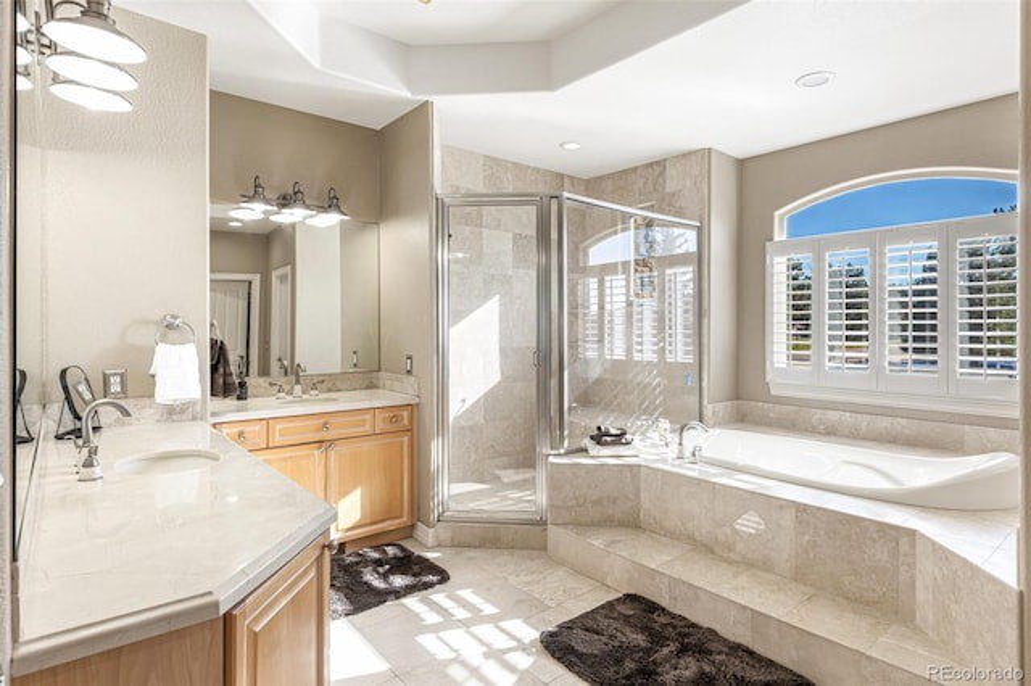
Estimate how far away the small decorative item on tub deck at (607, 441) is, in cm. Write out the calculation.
Edges: (582, 443), (637, 443)
True span ≈ 34.5 cm
Apparent span = 637 − 582 = 55 px
Focal length ≈ 550 px
Distance = focal length × true span / apparent span = 550 × 34.5 / 55 = 345.0 cm
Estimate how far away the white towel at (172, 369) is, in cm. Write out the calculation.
Edges: (173, 343), (173, 404)
True span ≈ 27.2 cm
Apparent span = 404 − 343 = 61 px
Distance = focal length × true span / apparent span = 550 × 27.2 / 61 = 245.2 cm
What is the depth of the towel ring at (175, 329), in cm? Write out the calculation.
Edges: (155, 333), (195, 333)
True span ≈ 18.8 cm
Apparent span = 195 − 155 = 40 px
Distance = focal length × true span / apparent span = 550 × 18.8 / 40 = 258.5 cm
